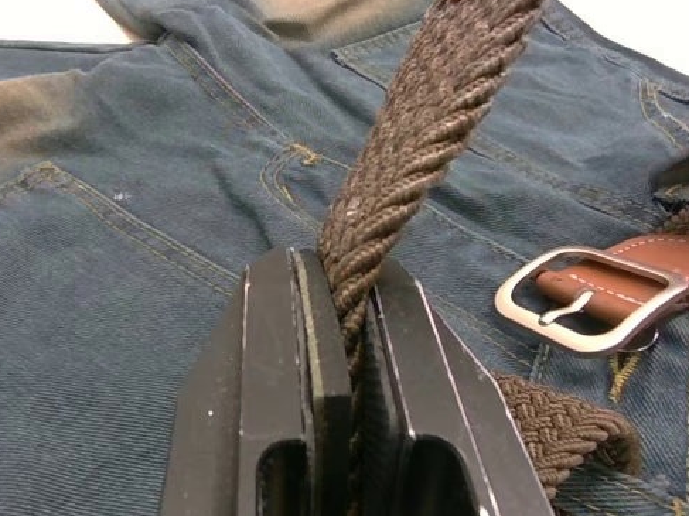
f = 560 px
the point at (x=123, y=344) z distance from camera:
184 millimetres
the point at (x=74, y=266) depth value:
207 millimetres
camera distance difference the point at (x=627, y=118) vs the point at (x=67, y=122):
52 millimetres
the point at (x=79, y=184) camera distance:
238 millimetres
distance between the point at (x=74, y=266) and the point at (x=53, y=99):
109 millimetres
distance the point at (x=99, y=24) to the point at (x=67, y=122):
151 millimetres
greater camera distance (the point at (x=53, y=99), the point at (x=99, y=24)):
The point at (x=99, y=24)
